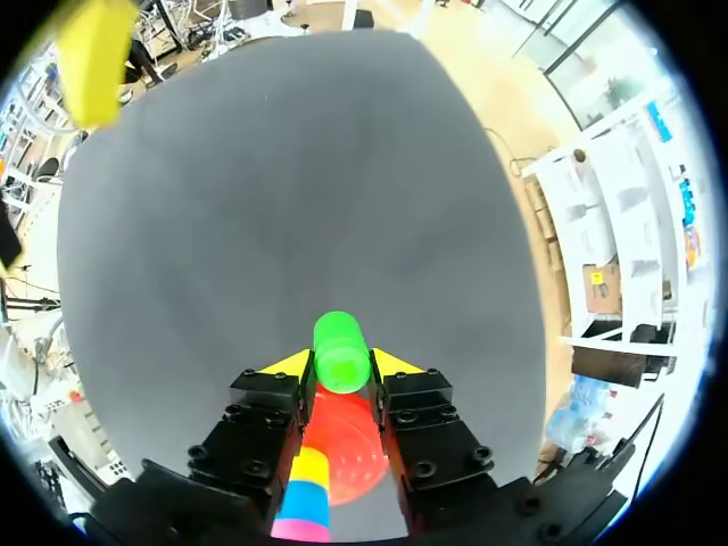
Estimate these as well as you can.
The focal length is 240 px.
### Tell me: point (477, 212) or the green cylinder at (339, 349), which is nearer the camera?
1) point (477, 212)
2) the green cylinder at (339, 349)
2)

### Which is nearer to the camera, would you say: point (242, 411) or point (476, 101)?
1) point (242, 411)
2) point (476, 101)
1)

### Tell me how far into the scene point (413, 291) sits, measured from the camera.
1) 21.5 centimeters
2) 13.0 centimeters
1)

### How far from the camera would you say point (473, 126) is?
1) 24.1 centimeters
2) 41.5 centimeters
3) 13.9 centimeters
1)

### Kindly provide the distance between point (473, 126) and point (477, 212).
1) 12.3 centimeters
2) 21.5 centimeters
1)

